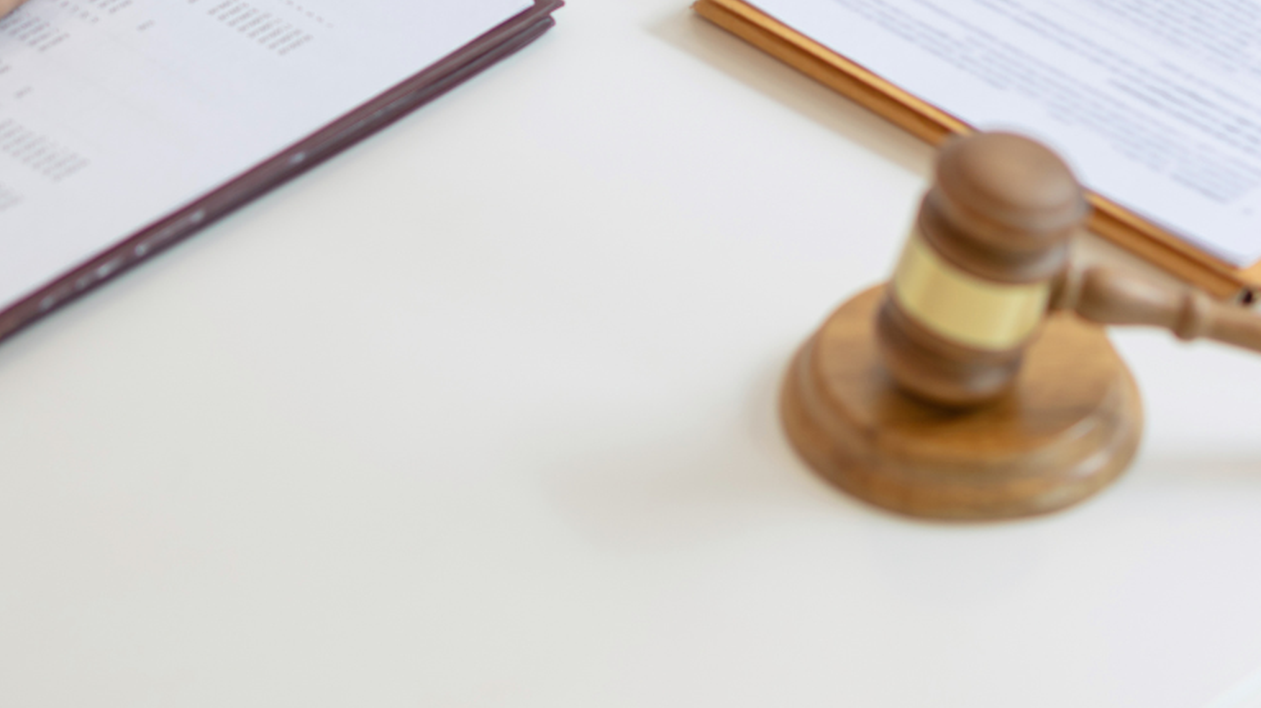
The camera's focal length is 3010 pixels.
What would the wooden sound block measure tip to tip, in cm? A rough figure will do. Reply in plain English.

That's around 9 cm.

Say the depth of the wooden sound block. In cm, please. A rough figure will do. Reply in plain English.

Estimated at 79 cm.

